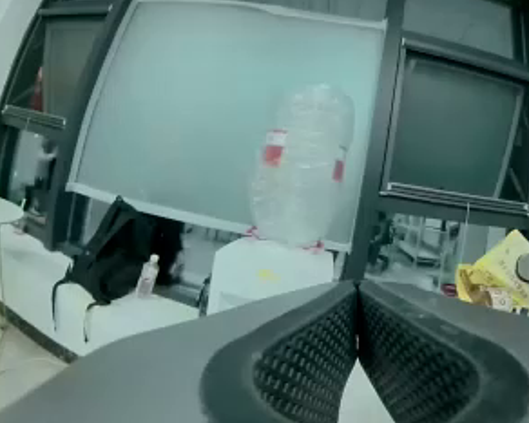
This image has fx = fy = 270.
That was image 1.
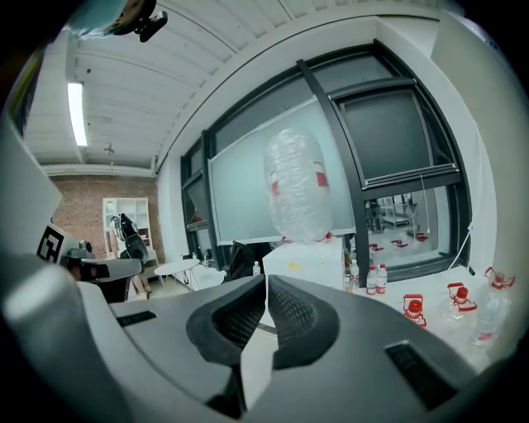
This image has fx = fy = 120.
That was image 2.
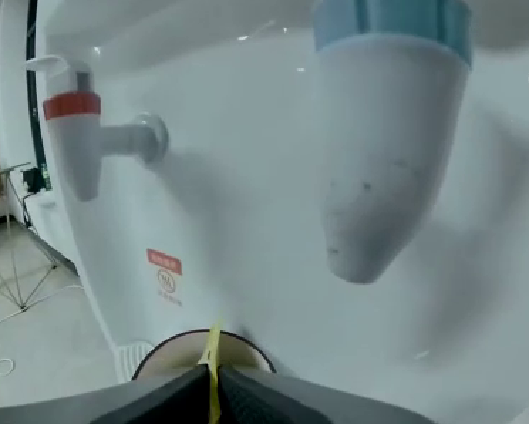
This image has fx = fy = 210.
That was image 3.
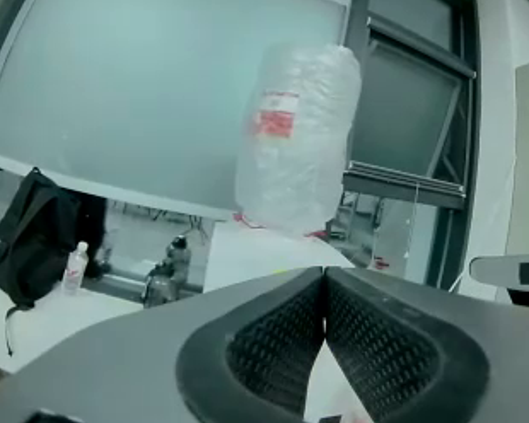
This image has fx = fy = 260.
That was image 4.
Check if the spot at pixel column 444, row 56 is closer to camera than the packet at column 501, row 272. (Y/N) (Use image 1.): N
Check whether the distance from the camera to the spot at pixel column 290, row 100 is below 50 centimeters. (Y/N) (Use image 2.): N
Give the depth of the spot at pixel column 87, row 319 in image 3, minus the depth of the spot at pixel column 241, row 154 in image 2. -78.2 centimeters
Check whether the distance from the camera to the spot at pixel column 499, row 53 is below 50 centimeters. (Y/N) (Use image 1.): N
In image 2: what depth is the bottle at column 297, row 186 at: 46.5 centimeters
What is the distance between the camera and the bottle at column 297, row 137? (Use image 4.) 54.4 centimeters
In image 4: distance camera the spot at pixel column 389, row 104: 130.3 centimeters
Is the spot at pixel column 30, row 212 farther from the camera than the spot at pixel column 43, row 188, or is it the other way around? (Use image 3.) the spot at pixel column 43, row 188
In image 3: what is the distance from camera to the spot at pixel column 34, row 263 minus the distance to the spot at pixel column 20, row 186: -29.3 centimeters
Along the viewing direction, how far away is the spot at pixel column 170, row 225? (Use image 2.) 218.7 centimeters
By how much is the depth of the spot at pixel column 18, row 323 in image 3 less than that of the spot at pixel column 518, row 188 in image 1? 60.0 centimeters
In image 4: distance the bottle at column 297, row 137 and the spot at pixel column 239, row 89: 75.1 centimeters
